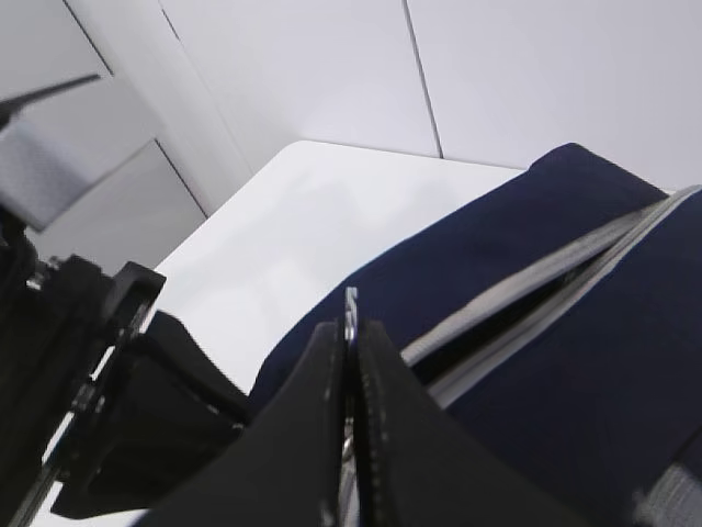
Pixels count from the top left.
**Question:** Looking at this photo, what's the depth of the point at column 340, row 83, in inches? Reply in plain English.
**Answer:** In this image, the depth of the point at column 340, row 83 is roughly 25.9 inches.

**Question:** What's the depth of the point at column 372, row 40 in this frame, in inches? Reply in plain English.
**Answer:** The point at column 372, row 40 has a depth from the camera of 22.8 inches.

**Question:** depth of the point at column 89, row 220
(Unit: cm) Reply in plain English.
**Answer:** The point at column 89, row 220 has a depth from the camera of 99.0 centimetres.

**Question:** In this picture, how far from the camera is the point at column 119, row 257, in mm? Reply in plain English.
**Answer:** Looking through the camera, the point at column 119, row 257 is about 1054 millimetres away.

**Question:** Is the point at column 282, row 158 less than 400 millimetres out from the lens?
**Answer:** No.

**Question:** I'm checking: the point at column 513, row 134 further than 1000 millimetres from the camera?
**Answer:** No.

